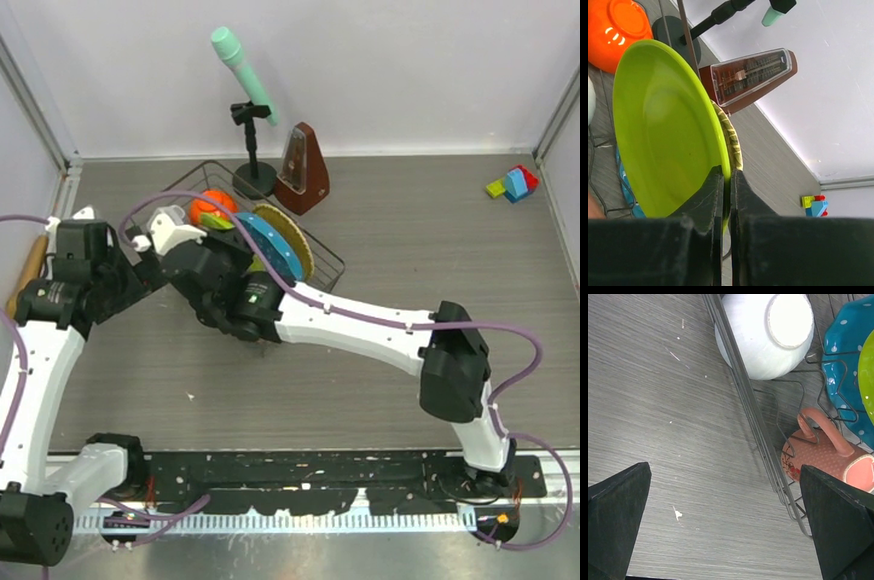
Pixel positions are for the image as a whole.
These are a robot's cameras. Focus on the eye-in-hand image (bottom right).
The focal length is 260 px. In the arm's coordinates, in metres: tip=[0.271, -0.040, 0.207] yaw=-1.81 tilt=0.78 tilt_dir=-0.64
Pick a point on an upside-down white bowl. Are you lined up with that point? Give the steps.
Upside-down white bowl: pixel (768, 333)
Spot straight below the gripper: (670, 429)
Offset right in the picture ≈ 0.085 m
Offset up in the picture ≈ 0.103 m
Picture right, in the arm's axes = (cos(yaw), sin(yaw)) = (cos(-1.81), sin(-1.81)) = (-0.237, -0.972)
Picture up, in the arm's axes = (-sin(yaw), cos(yaw)) = (0.972, -0.237)
Move = offset right * picture right + offset up * picture up = 0.085 * (-0.237, -0.972) + 0.103 * (0.972, -0.237) = (0.080, -0.107) m
Target = tip + move = (0.271, -0.040) + (0.080, -0.107) = (0.351, -0.147) m
Length of the move = sqrt(0.080^2 + (-0.107)^2) = 0.134 m
Lined up (within 0.02 m)? 0.134 >= 0.02, so no
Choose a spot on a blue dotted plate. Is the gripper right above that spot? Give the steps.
Blue dotted plate: pixel (849, 339)
Spot straight below the gripper: (670, 429)
Offset right in the picture ≈ 0.218 m
Offset up in the picture ≈ 0.113 m
Picture right, in the arm's axes = (cos(yaw), sin(yaw)) = (cos(-1.81), sin(-1.81)) = (-0.237, -0.972)
Picture up, in the arm's axes = (-sin(yaw), cos(yaw)) = (0.972, -0.237)
Move = offset right * picture right + offset up * picture up = 0.218 * (-0.237, -0.972) + 0.113 * (0.972, -0.237) = (0.058, -0.239) m
Target = tip + move = (0.271, -0.040) + (0.058, -0.239) = (0.329, -0.279) m
Length of the move = sqrt(0.058^2 + (-0.239)^2) = 0.246 m
Lined up (within 0.02 m)? 0.246 >= 0.02, so no
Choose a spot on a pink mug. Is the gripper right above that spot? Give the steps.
Pink mug: pixel (827, 455)
Spot straight below the gripper: (670, 429)
Offset right in the picture ≈ 0.160 m
Offset up in the picture ≈ -0.025 m
Picture right, in the arm's axes = (cos(yaw), sin(yaw)) = (cos(-1.81), sin(-1.81)) = (-0.237, -0.972)
Picture up, in the arm's axes = (-sin(yaw), cos(yaw)) = (0.972, -0.237)
Move = offset right * picture right + offset up * picture up = 0.160 * (-0.237, -0.972) + (-0.025) * (0.972, -0.237) = (-0.062, -0.150) m
Target = tip + move = (0.271, -0.040) + (-0.062, -0.150) = (0.209, -0.190) m
Length of the move = sqrt((-0.062)^2 + (-0.150)^2) = 0.162 m
Lined up (within 0.02 m)? 0.162 >= 0.02, so no
